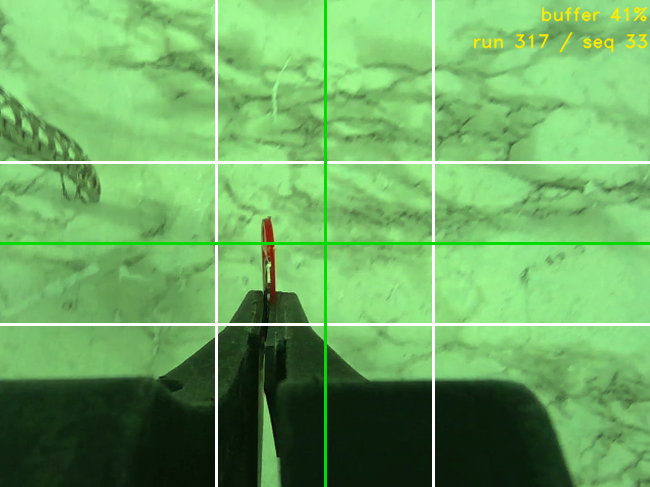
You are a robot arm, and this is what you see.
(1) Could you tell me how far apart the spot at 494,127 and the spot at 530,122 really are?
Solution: 0.9 in
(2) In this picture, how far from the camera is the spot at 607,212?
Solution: 10.6 in
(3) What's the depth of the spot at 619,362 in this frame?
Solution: 10.3 in
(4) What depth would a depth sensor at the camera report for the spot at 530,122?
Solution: 10.6 in
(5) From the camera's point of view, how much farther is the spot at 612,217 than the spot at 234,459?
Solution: 8.2 in
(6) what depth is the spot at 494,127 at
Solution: 10.6 in
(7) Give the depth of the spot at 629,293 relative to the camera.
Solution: 10.5 in
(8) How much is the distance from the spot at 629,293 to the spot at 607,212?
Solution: 1.9 in
